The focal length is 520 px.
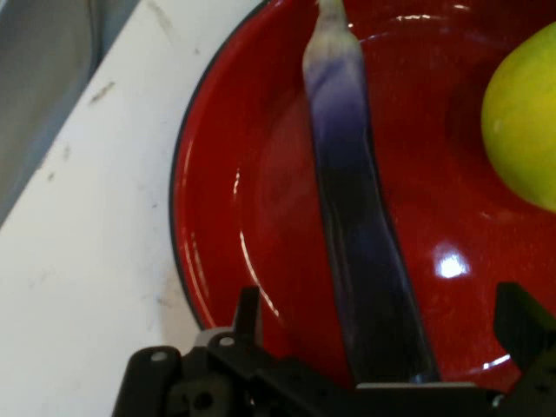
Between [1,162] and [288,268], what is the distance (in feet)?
1.363

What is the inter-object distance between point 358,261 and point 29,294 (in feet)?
0.616

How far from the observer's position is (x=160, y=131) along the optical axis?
297 millimetres

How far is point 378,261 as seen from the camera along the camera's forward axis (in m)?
0.234

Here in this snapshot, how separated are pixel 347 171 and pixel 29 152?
47.2cm

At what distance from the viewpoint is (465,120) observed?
26.9 cm

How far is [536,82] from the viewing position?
205 mm

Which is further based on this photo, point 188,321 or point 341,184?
point 188,321

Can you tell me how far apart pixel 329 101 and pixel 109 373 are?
185 mm

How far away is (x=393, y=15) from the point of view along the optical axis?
0.274 meters

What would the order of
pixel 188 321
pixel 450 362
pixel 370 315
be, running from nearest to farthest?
pixel 370 315, pixel 450 362, pixel 188 321

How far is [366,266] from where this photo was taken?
23.4 centimetres

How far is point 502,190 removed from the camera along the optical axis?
26.3 centimetres

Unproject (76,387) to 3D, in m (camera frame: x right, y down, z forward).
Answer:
(-0.109, 0.097, 0.288)

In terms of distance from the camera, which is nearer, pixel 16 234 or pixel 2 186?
pixel 16 234

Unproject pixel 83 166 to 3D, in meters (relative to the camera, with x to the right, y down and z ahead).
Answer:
(-0.111, -0.024, 0.301)

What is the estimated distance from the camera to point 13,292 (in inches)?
11.76
